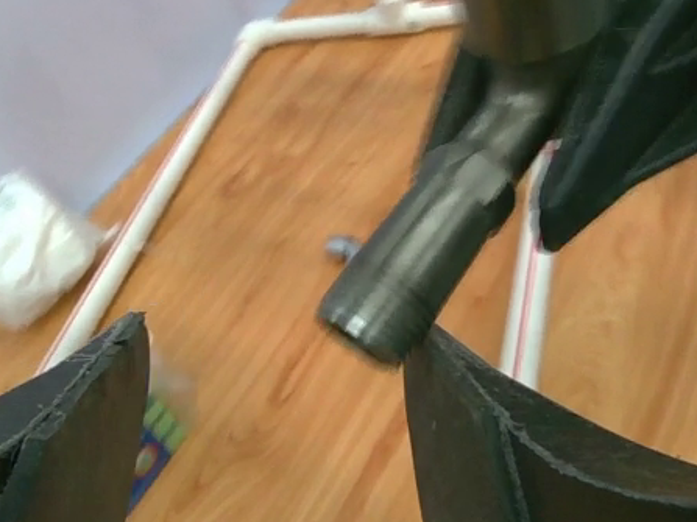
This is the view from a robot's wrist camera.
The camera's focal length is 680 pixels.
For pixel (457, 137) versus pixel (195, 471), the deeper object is pixel (195, 471).
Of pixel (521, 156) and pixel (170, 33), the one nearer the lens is pixel (521, 156).
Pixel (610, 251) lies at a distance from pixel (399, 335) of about 44 centimeters.
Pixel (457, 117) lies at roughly 14 centimeters from the camera.
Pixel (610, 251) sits 52 centimeters from the camera.
